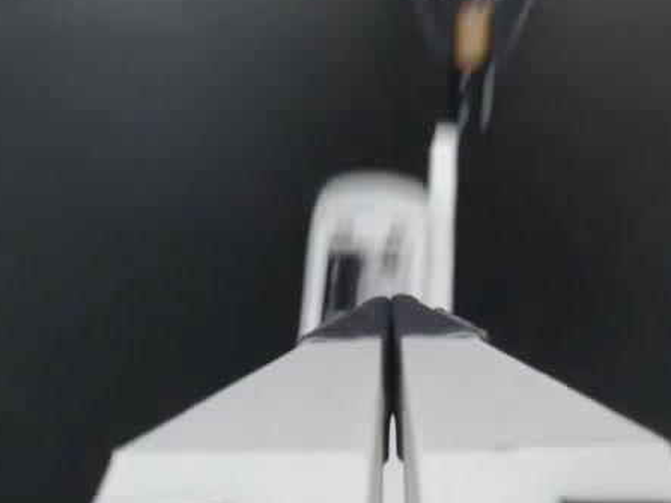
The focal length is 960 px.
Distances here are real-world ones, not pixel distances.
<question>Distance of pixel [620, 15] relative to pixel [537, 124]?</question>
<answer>7.6 cm</answer>
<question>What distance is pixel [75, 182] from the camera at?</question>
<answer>39.2 cm</answer>
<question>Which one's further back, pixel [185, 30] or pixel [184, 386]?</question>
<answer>pixel [185, 30]</answer>
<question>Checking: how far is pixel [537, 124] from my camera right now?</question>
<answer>39.8 cm</answer>
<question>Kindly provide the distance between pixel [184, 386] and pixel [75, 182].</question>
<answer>10.3 cm</answer>
